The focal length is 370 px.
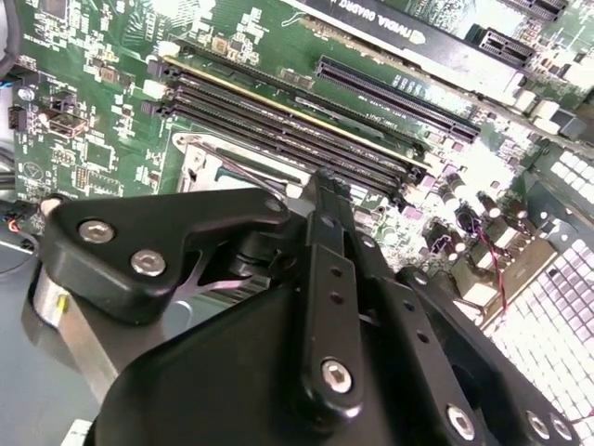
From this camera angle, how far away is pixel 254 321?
7.5cm

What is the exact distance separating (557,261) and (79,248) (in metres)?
0.218

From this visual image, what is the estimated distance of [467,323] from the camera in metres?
0.104

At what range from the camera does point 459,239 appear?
8.86 inches

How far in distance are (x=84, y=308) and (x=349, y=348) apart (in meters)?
0.051

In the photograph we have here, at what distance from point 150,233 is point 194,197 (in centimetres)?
2.1

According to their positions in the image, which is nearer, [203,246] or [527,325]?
[203,246]

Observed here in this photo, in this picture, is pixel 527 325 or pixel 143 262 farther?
pixel 527 325

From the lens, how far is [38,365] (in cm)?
20.3

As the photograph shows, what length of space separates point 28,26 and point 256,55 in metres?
0.117

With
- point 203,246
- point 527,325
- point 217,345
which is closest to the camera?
point 217,345

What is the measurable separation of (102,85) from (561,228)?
0.846ft

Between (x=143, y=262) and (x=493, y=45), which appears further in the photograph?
(x=493, y=45)

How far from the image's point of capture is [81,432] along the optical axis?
18.6 centimetres

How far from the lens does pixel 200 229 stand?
0.089 meters

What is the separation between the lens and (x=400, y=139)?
0.641 ft

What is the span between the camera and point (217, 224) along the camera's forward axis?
93mm

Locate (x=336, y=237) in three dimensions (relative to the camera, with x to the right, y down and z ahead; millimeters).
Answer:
(12, 5, 110)

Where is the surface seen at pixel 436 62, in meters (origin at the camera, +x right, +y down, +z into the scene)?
(0.045, -0.051, 0.117)

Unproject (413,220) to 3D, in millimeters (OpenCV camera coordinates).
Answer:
(73, 0, 229)

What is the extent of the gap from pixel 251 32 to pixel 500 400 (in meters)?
0.178

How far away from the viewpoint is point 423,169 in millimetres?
194

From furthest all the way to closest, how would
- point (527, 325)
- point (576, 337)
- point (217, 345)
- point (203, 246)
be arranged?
point (527, 325) > point (576, 337) > point (203, 246) > point (217, 345)
